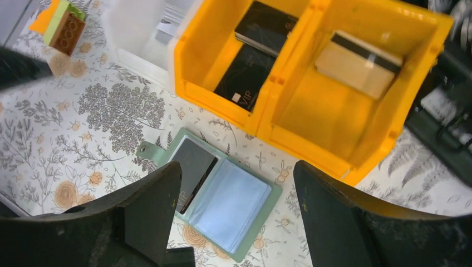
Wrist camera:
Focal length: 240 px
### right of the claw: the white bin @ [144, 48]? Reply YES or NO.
NO

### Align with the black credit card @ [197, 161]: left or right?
left

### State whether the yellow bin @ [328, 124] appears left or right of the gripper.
right

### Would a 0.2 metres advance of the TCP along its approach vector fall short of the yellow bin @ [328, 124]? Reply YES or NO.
NO

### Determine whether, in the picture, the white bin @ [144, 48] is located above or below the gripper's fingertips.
above

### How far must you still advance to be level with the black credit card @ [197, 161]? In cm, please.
9.6 centimetres

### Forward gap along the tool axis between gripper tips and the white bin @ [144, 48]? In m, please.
0.263 metres

